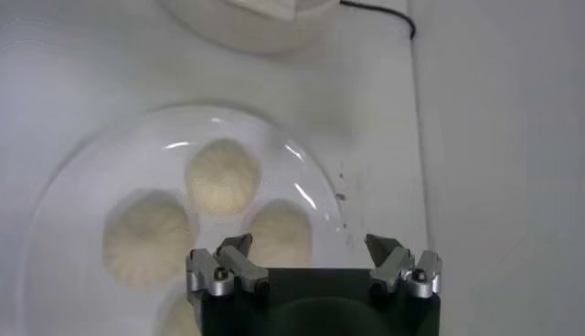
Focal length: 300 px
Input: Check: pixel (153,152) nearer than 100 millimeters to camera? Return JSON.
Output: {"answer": false}
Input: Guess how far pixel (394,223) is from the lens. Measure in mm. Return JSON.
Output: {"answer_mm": 426}
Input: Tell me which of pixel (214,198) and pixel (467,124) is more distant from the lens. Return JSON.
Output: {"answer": "pixel (467,124)"}
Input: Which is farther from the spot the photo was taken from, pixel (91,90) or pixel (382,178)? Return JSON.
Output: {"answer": "pixel (382,178)"}
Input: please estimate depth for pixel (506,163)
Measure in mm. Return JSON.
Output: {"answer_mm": 367}
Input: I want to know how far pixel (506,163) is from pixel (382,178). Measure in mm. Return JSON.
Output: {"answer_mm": 152}
